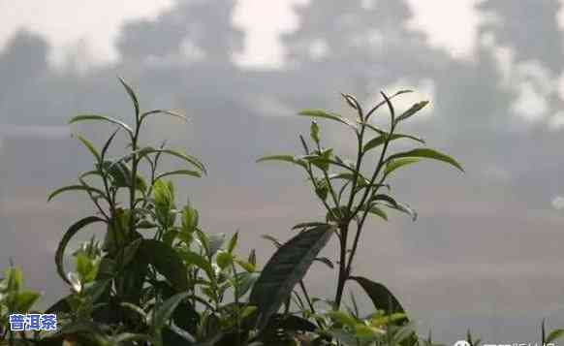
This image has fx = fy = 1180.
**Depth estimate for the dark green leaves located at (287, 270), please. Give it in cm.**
98.4

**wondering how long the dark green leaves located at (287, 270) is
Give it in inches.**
3.9

